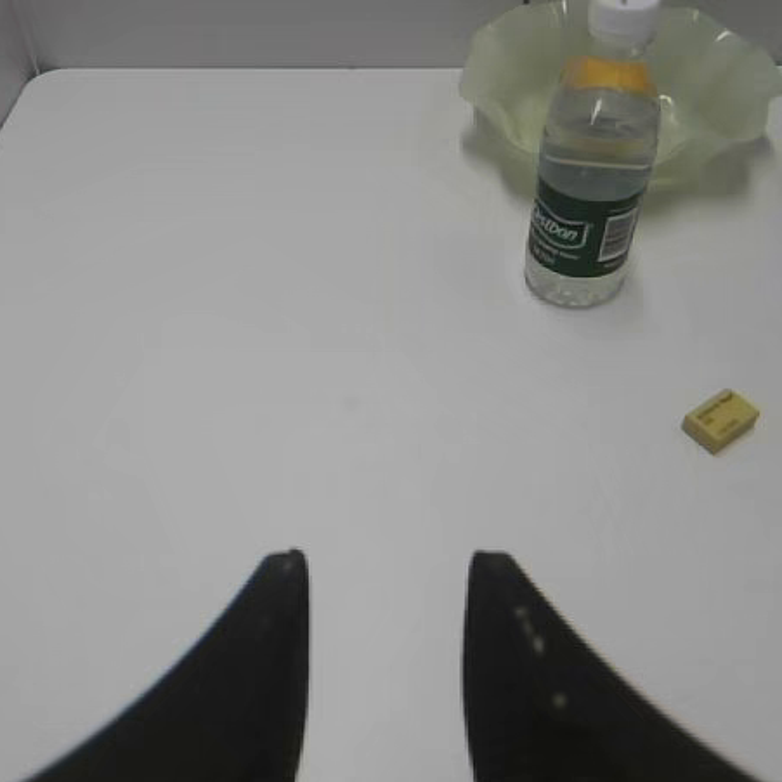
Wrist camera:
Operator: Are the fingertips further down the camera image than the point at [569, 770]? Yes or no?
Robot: no
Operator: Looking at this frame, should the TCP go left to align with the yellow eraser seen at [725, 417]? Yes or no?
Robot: no
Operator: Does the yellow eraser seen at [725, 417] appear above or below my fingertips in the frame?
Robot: above
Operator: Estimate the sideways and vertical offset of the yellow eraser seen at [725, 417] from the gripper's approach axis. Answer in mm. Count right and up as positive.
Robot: 177, -96
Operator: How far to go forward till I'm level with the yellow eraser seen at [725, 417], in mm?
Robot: 297
